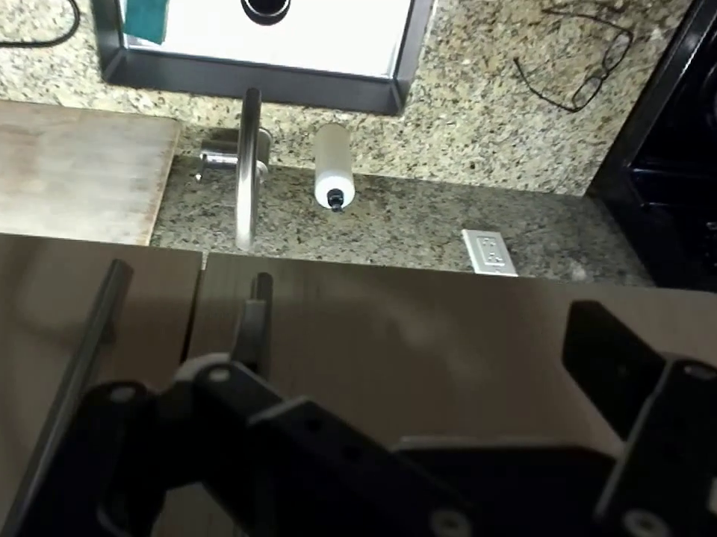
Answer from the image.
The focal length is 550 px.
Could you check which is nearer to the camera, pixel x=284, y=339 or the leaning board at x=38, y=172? Going with pixel x=284, y=339.
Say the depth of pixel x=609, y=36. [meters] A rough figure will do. Estimated at 0.91 m.
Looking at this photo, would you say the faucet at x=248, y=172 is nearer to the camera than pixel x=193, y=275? No.
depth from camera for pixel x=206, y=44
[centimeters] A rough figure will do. About 102 cm.
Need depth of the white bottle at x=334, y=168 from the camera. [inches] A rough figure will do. About 34 in.
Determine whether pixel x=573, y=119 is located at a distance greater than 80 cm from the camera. Yes.
